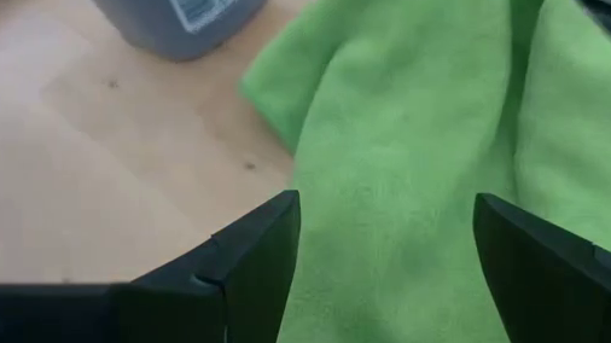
**Question:** Which direction along each gripper axis, and how far, to get the fingertips on the green towel seen at (443, 88)? Give it in cm. Answer in a sentence.
**Answer:** Head 3.6 centimetres to the right, 0.8 centimetres up and 10.4 centimetres forward.

